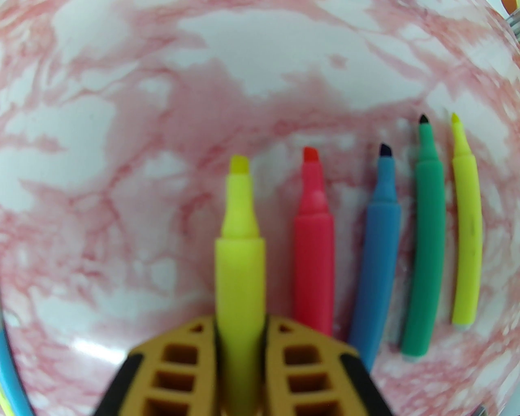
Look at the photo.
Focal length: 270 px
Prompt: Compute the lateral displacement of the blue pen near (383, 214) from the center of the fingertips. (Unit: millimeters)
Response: right 51 millimeters

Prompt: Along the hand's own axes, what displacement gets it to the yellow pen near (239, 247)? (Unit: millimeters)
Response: left 3 millimeters, up 36 millimeters and forward 5 millimeters

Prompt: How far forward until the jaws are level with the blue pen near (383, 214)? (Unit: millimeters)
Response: 23 millimeters

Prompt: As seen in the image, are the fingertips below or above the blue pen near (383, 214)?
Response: below

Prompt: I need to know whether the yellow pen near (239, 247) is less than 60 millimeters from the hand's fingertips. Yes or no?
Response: yes

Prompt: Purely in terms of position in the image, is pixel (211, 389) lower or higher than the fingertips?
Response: lower

